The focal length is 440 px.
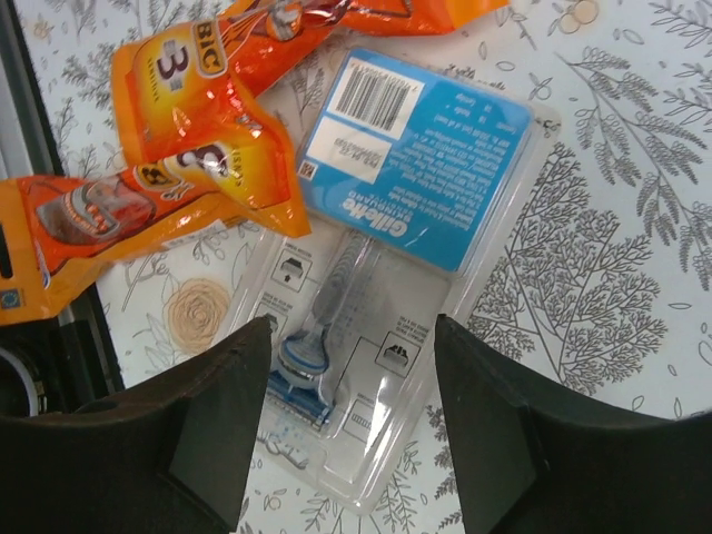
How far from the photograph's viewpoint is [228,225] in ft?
0.690

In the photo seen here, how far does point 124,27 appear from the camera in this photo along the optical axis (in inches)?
9.28

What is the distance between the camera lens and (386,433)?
197 millimetres

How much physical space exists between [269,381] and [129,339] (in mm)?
89

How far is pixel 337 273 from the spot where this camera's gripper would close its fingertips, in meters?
0.054

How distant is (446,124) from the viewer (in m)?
0.172

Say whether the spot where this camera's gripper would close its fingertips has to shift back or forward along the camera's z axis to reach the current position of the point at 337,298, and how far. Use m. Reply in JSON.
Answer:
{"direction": "forward", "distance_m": 0.054}

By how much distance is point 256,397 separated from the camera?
127 millimetres

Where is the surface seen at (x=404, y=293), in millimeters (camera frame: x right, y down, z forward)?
(21, 9, 195)

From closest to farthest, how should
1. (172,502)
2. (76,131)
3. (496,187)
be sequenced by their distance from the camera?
1. (172,502)
2. (496,187)
3. (76,131)

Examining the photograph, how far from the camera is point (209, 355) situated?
106 millimetres

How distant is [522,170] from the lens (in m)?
0.185

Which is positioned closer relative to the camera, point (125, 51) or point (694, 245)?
point (694, 245)

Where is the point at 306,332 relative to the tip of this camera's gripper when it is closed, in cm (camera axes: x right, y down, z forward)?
(-2.1, 0.8, 5.1)

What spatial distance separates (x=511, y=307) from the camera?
18.6 centimetres

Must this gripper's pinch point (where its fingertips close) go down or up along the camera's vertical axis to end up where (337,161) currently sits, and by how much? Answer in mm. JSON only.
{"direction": "up", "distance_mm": 65}

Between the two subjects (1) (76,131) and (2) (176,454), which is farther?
(1) (76,131)

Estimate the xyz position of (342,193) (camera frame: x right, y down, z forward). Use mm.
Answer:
(-6, -33, 181)

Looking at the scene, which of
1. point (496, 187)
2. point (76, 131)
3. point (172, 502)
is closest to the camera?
point (172, 502)

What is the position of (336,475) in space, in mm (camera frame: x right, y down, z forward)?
(-9, 95, 202)

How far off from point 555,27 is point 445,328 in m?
0.143

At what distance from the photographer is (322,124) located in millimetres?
183

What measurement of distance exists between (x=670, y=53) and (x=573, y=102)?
1.55 inches

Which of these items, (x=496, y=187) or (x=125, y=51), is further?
(x=125, y=51)

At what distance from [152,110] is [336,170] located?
92 mm

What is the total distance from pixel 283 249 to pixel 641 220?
0.155 m

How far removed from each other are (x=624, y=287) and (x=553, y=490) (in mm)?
143
